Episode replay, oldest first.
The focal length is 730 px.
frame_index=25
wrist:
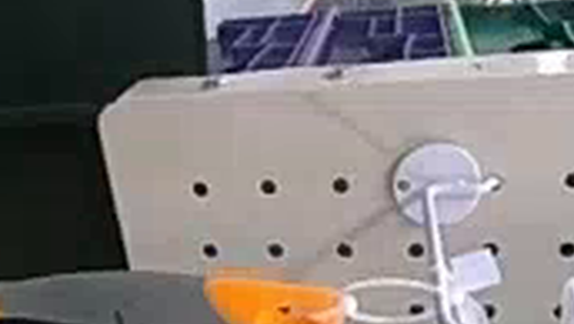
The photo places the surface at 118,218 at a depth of 33 cm.
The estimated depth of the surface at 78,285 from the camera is 23 cm.
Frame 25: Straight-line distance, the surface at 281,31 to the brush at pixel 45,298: 43 cm.
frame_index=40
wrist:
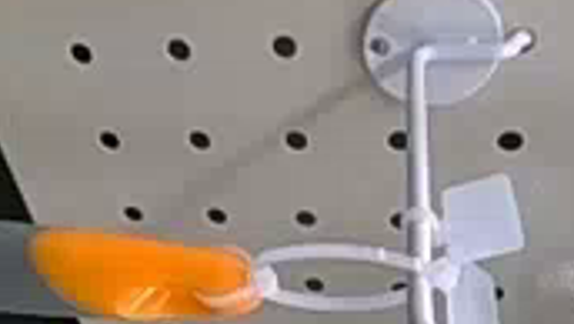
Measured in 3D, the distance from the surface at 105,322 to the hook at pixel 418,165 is 18 cm.
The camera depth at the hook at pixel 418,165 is 14 cm.
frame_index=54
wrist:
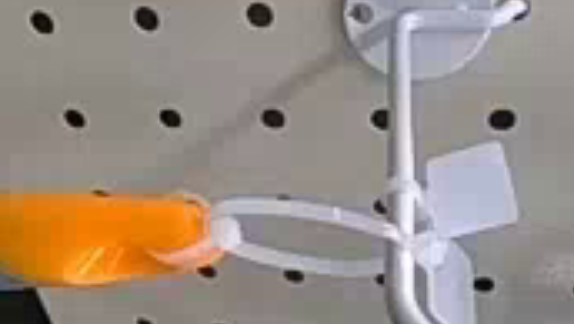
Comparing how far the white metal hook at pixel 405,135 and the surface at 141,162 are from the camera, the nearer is the white metal hook at pixel 405,135.
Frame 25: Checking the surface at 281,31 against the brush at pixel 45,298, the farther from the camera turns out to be the surface at 281,31.
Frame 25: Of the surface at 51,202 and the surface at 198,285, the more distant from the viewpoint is the surface at 51,202.
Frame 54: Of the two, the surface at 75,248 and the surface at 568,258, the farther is the surface at 568,258.
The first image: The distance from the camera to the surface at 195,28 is 31 cm.
